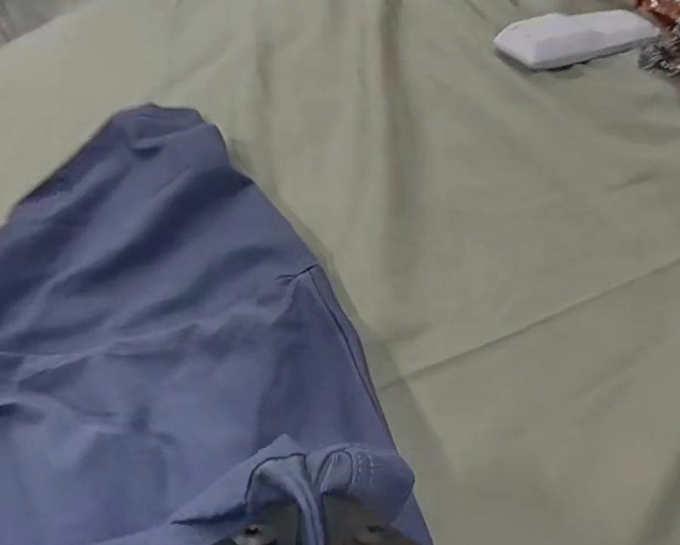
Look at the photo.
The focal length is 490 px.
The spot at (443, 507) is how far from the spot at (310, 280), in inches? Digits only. 4.2
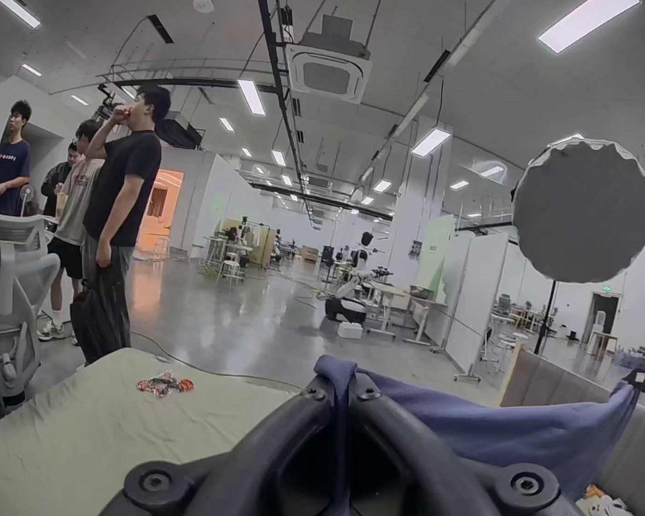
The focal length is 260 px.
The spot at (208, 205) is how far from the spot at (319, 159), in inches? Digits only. 151.2
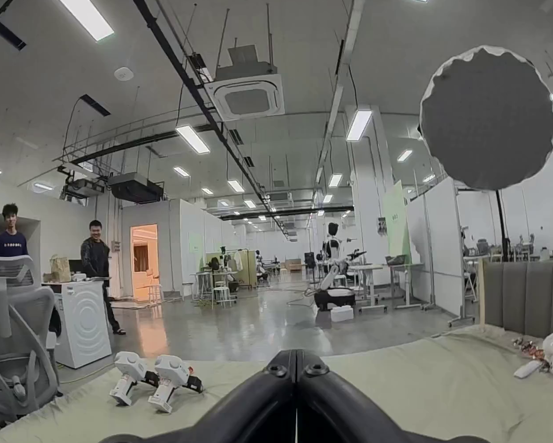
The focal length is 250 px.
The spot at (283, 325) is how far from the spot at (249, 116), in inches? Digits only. 130.3
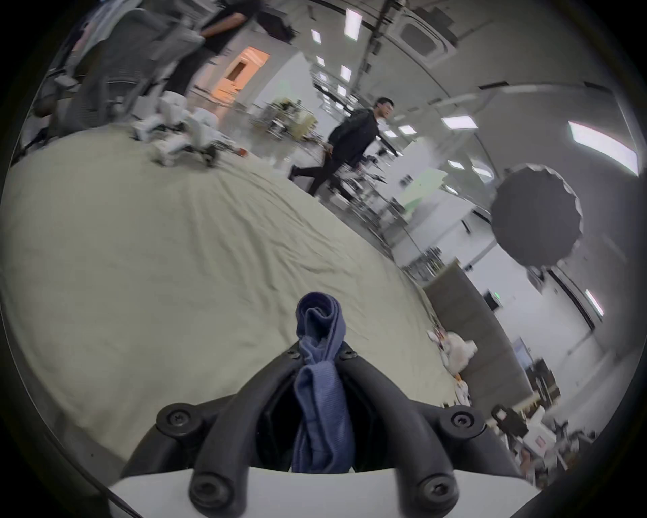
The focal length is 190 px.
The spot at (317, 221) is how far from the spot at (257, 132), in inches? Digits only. 184.1
